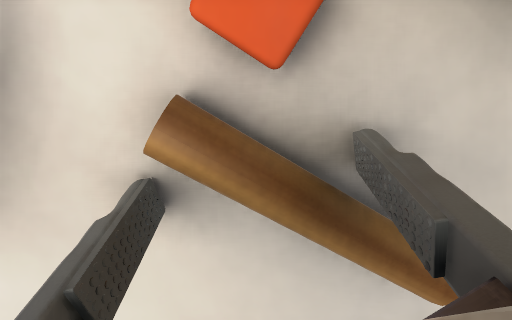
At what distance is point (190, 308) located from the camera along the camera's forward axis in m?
0.193

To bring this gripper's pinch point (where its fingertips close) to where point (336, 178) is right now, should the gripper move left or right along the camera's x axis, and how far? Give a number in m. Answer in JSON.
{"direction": "right", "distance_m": 0.046}

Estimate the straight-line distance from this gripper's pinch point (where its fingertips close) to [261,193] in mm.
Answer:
25

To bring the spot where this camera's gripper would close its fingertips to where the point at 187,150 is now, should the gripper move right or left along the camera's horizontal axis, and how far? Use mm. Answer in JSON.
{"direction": "left", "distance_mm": 26}

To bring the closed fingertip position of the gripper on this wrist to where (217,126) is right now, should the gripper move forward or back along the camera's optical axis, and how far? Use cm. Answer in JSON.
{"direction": "back", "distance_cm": 2.7}

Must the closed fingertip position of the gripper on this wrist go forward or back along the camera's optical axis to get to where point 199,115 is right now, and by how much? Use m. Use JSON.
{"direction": "back", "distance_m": 0.029}

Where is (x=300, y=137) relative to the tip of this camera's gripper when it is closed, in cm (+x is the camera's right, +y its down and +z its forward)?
(2.4, -1.9, -0.3)

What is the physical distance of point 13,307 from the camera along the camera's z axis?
0.621ft

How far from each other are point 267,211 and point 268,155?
26 millimetres

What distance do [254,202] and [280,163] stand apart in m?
0.021

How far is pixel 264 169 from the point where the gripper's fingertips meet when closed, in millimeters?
26

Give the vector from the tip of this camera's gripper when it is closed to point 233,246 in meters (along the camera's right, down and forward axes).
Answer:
(-0.012, 0.046, 0.026)

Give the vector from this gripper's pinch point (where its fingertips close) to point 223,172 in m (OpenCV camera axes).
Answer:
(-0.012, -0.002, -0.029)

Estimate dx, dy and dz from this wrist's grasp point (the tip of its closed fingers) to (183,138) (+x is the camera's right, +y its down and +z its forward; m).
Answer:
(-0.027, -0.016, -0.034)

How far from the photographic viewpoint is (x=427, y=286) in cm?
14.8

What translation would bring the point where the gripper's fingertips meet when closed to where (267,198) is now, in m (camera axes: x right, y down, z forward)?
(0.007, 0.010, -0.023)

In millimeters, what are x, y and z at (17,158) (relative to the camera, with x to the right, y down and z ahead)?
(-123, -1, 144)

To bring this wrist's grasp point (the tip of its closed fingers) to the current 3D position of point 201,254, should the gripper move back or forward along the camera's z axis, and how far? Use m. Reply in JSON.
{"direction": "forward", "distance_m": 0.028}

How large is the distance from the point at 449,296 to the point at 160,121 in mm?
173

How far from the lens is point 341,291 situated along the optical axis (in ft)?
0.623
